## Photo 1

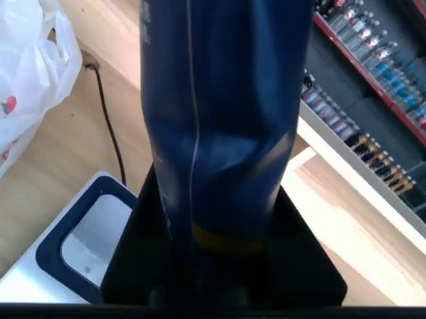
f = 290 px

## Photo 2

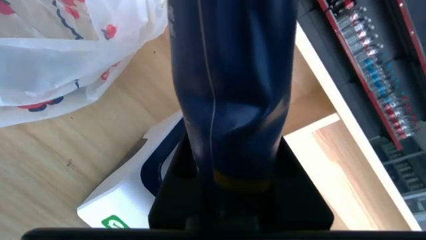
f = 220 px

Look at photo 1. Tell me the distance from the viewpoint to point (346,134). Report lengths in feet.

6.1 ft

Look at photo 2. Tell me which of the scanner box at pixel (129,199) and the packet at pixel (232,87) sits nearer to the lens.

the packet

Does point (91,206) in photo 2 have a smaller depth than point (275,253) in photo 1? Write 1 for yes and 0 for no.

0

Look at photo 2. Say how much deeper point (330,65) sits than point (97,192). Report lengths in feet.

6.2 ft

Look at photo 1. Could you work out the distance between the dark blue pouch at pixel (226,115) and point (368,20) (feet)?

7.4 ft

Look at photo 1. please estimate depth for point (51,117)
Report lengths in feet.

1.1 ft

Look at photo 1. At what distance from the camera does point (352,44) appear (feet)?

6.5 ft

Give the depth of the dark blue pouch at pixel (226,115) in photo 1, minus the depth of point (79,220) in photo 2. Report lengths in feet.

-0.4 ft

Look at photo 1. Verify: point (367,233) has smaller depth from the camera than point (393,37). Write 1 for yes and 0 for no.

1

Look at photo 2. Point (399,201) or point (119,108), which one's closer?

point (119,108)

